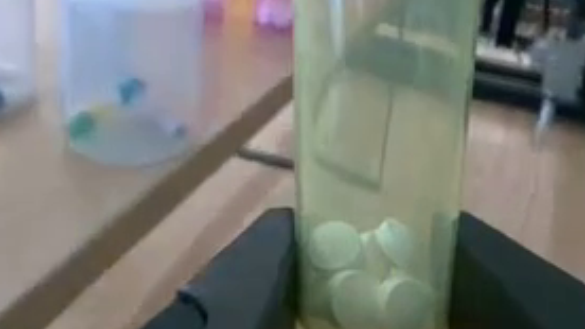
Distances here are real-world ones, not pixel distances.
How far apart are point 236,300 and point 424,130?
0.102ft

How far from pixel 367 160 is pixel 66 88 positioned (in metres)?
0.108

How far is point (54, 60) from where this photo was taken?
0.223 m

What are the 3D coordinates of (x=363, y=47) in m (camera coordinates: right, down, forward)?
(0.008, -0.014, 0.081)

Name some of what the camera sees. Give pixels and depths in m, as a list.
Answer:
- yellow bottle (386, 119): 0.084 m

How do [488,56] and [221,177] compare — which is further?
[488,56]

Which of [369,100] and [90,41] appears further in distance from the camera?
[90,41]

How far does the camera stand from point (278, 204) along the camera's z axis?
1.442ft

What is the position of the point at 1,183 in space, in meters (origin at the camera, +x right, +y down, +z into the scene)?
(-0.063, 0.004, 0.152)

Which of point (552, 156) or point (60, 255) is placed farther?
point (552, 156)

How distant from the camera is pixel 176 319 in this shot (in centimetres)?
7.0

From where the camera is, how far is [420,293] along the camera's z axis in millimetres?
91

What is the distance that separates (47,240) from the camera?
0.444ft

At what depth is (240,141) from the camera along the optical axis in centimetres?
20.2

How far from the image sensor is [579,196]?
0.485 metres

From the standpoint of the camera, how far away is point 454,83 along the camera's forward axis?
85 mm

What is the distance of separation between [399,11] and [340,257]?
0.032 m

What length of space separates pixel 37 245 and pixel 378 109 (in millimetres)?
81
